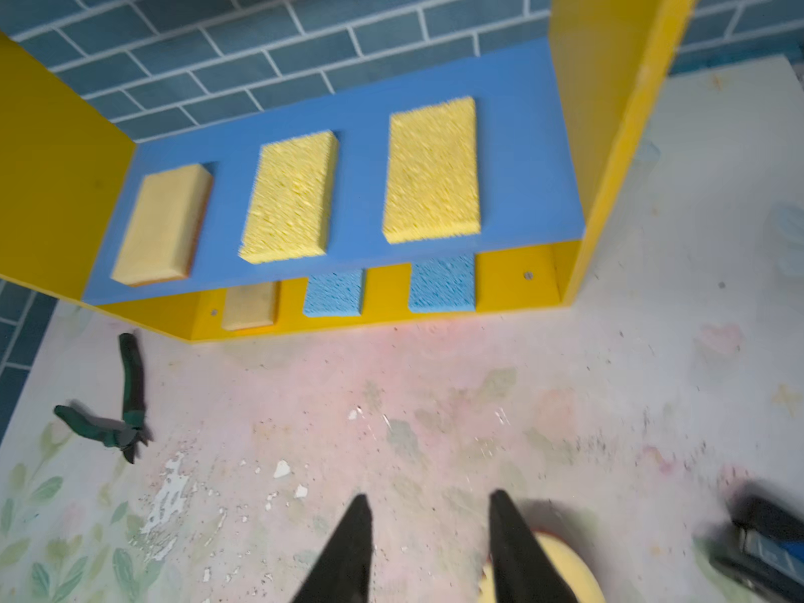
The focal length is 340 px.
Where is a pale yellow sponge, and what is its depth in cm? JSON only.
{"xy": [285, 231], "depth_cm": 29.8}
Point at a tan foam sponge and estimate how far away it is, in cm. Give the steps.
Location: (158, 249)
Edges: (147, 283), (186, 166)
Apparent size = sqrt((186 - 147)**2 + (283 - 166)**2) = 123 px
Real size ~ 12.0 cm
Distance from the camera = focal length * real size / apparent size = 340 * 12.0 / 123 = 33.2 cm
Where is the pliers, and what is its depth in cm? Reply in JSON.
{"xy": [117, 434], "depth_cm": 44.5}
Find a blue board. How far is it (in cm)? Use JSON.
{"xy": [526, 172], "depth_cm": 27.6}
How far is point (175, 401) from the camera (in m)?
0.460
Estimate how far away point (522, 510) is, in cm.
32.7
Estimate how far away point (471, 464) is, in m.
0.351
